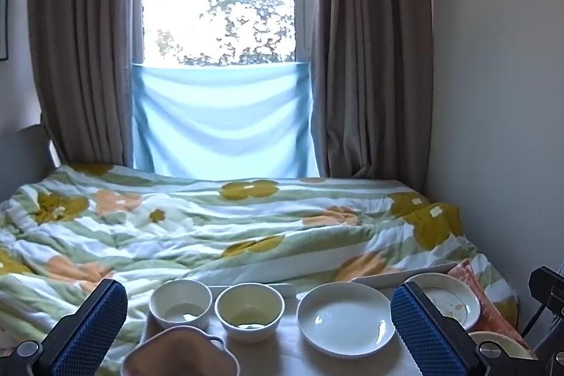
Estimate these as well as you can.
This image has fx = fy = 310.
- To pick up the small white bowl seen at [250, 310], how wide is it across?
Options: 11.3 centimeters | 6.1 centimeters
- 11.3 centimeters
- How far does the small white bowl seen at [250, 310] lie from the point of view of this shot?
Options: 53.5 centimeters | 84.7 centimeters
- 53.5 centimeters
